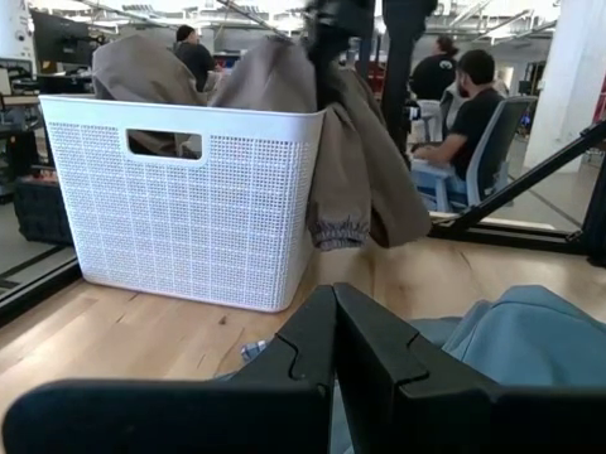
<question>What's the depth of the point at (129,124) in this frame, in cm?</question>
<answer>36.3 centimetres</answer>
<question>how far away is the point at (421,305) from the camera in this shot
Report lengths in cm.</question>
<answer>46.8 centimetres</answer>
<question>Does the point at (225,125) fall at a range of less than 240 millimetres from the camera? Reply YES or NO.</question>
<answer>NO</answer>
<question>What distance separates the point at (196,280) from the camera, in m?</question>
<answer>0.424 metres</answer>
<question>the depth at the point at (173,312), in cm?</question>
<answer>41.8 centimetres</answer>
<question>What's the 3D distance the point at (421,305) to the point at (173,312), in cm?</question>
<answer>27.3 centimetres</answer>
